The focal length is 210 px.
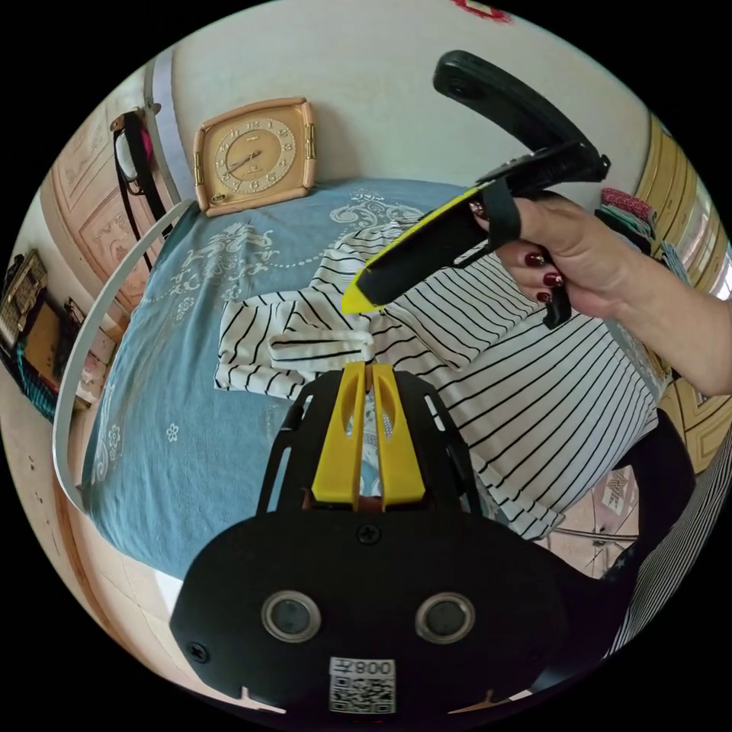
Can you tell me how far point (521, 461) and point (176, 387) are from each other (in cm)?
69.5

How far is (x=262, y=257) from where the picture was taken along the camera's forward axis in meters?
0.54

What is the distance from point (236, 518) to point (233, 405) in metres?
0.19

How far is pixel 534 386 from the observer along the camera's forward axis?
379mm

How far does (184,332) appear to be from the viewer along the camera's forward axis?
40.6cm

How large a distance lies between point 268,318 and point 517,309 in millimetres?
602

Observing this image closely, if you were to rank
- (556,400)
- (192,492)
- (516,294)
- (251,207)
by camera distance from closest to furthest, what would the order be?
1. (192,492)
2. (556,400)
3. (516,294)
4. (251,207)

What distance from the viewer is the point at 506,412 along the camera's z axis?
1.154 feet

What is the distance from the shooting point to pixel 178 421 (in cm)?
31.7

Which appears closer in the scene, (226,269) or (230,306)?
(230,306)

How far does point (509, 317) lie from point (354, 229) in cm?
53.8

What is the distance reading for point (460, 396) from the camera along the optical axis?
362mm

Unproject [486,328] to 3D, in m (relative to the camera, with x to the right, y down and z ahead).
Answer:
(0.268, -0.101, 0.436)

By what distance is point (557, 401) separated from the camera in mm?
364

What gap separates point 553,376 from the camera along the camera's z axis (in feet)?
1.29

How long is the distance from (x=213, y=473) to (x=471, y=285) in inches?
27.57

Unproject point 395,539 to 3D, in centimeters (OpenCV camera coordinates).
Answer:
(0.7, 4.3, 4.6)

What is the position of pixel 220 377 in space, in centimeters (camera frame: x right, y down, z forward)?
(-26.4, 0.9, 33.3)

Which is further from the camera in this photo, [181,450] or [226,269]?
[226,269]

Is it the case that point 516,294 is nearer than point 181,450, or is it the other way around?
point 181,450

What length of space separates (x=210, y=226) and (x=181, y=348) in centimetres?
68.8

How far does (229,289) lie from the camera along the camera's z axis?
47.3 centimetres

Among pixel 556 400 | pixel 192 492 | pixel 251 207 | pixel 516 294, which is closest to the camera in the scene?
pixel 192 492
